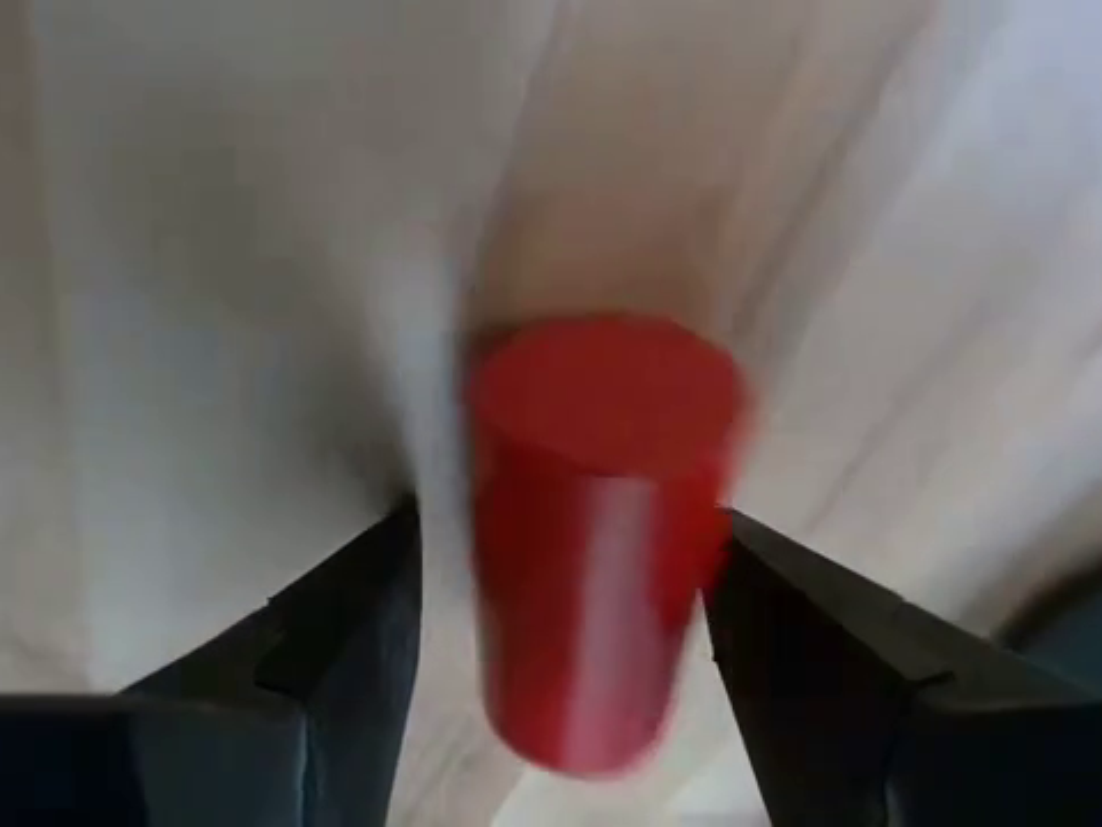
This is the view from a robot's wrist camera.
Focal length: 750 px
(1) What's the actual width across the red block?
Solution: 3.0cm
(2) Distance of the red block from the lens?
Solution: 7.9cm
